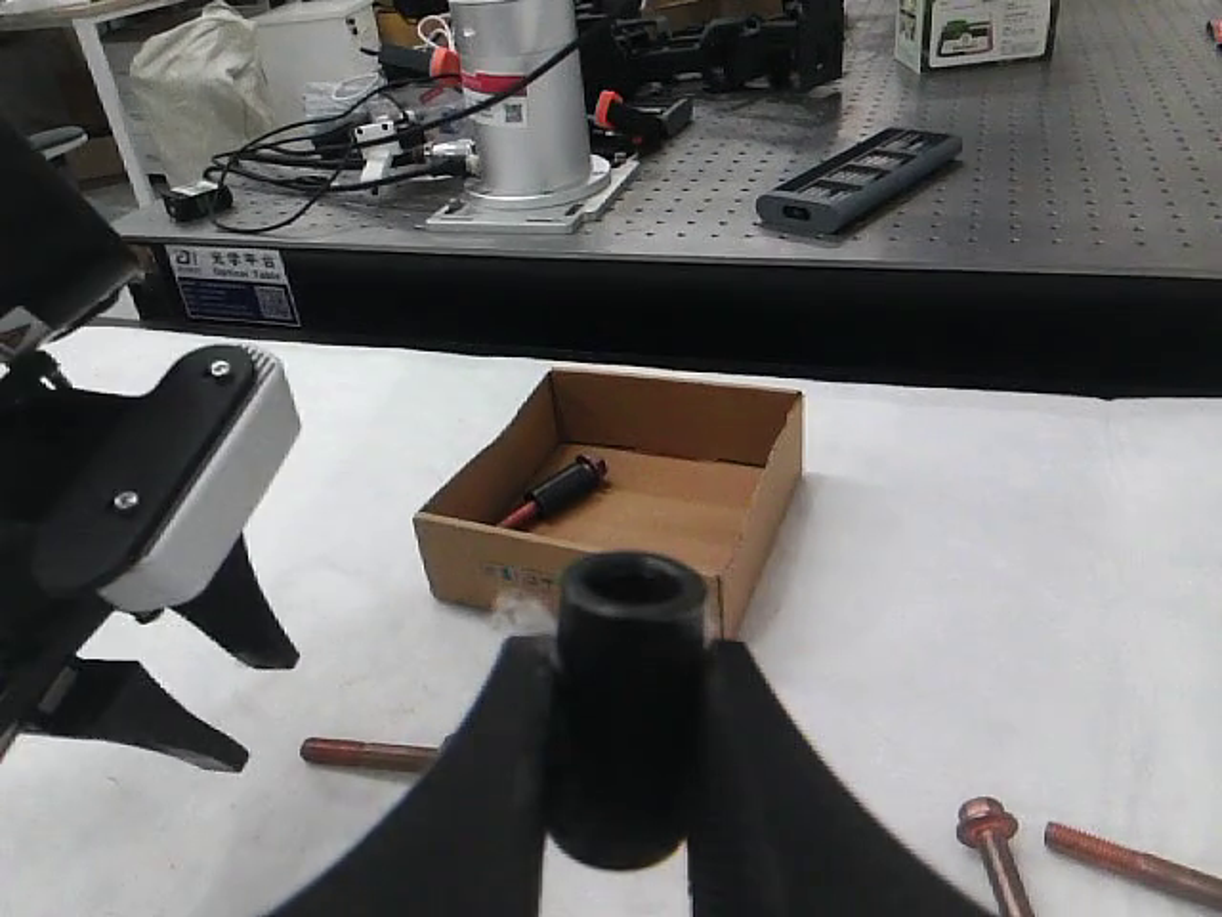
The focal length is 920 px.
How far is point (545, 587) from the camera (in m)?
0.416
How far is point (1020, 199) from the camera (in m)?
0.672
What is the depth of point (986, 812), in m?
0.314
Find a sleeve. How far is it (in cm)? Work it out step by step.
Location: (629, 767)
Endpoints: (617, 870), (637, 552)
Apparent span = sqrt((637 - 617)^2 + (870 - 552)^2) = 319 px
Real span ≈ 3.6 cm
Distance from the camera = focal length * real span / apparent span = 920 * 3.6 / 319 = 10.4 cm
